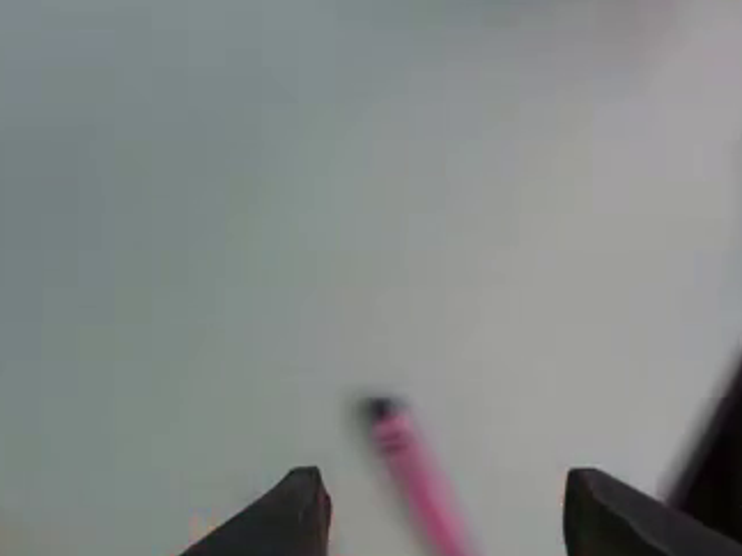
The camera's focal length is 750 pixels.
By how much should the gripper move forward to bring its tips level with the purple crayon? Tell me briefly. -> That'd be 98 millimeters.
Check whether the end effector's approach axis comes within 30 millimeters of the purple crayon. Return a boolean. -> False
